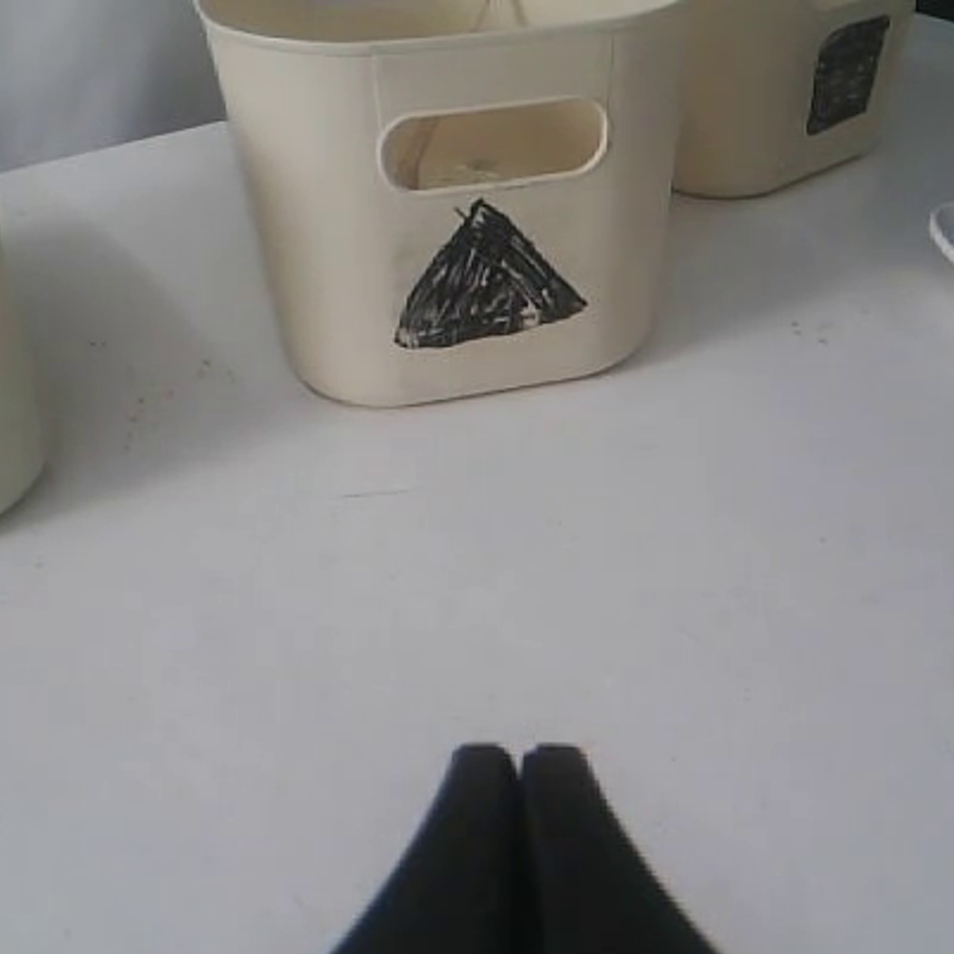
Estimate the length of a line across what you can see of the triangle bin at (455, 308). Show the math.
Real size ≈ 15.5 cm
Edge pixels: (255, 203), (667, 203)
Apparent size = 667 − 255 = 412 px
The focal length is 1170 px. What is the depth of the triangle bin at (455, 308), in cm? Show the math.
Distance from the camera = focal length × real size ÷ apparent size = 1170 × 15.5 ÷ 412 = 44.0 cm
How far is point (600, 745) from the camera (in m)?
0.322
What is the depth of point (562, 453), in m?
0.443
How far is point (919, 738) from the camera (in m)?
0.321
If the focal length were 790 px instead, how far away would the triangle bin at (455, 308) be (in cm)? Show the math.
Distance from the camera = focal length × real size ÷ apparent size = 790 × 15.5 ÷ 412 = 29.7 cm
